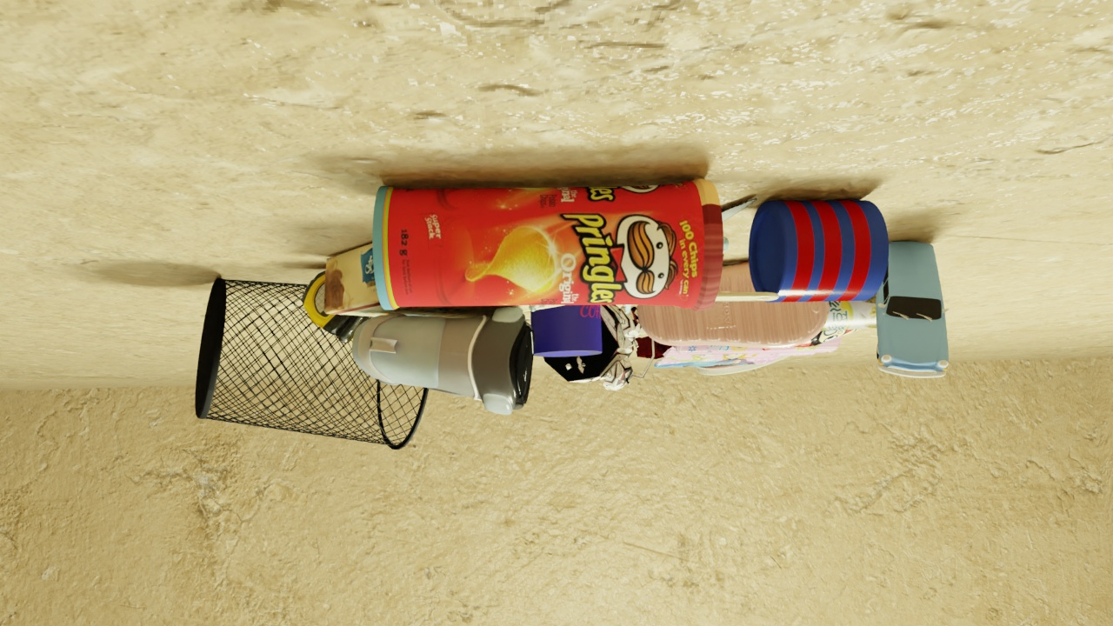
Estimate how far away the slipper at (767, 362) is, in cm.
117.3
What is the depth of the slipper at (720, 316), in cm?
85.6
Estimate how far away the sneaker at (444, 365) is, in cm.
76.3
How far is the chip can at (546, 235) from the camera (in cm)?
52.3
